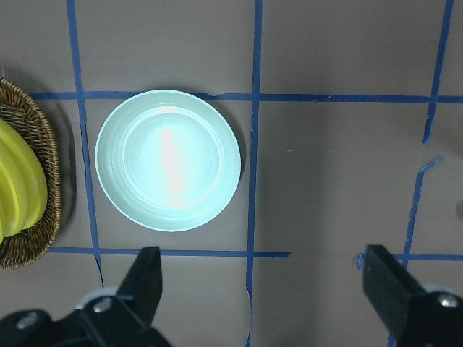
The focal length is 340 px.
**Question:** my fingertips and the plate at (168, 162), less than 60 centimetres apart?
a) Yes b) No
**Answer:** a

